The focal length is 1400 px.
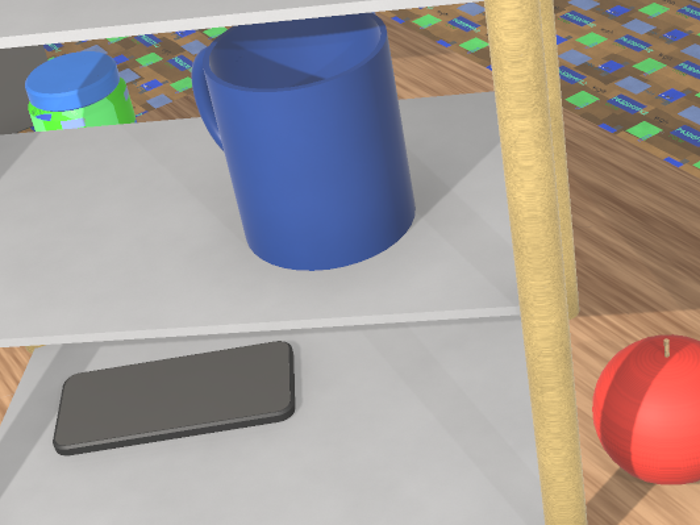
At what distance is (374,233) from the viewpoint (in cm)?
66.8

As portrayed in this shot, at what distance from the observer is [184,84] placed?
2933 mm

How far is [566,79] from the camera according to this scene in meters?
2.692

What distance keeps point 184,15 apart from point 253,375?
33.4 cm

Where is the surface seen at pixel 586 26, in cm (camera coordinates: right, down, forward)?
(48.4, -48.3, 285.6)

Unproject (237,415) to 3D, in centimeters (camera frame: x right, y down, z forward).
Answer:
(-6.6, 9.0, 82.2)

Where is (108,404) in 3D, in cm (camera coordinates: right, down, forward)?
(-14.6, 8.6, 85.0)

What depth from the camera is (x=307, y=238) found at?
662mm

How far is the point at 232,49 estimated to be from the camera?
0.678m

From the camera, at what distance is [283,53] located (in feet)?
2.285

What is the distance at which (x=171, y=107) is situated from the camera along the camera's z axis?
117.9 centimetres

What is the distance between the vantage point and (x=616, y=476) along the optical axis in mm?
750

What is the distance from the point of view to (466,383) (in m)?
0.824
